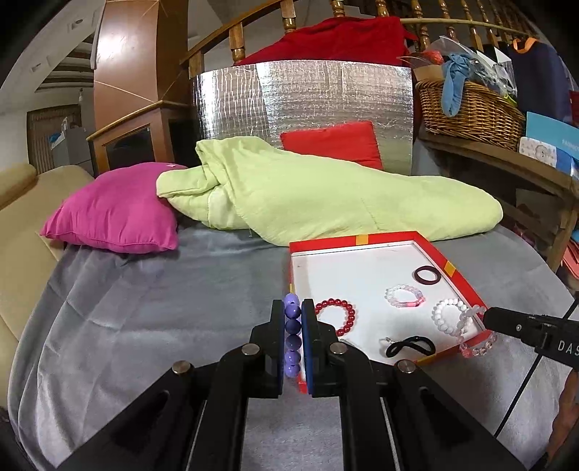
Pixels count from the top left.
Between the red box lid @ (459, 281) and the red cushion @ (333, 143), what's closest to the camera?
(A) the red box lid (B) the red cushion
(A) the red box lid
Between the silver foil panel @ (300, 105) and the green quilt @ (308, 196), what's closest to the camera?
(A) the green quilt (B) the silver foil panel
(A) the green quilt
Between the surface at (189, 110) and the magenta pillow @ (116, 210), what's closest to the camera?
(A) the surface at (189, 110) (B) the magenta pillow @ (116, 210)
(B) the magenta pillow @ (116, 210)
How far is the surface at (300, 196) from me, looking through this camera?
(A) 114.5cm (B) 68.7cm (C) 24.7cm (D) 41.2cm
(D) 41.2cm
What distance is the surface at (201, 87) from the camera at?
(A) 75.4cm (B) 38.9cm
(A) 75.4cm
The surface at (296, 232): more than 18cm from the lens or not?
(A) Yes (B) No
(A) Yes
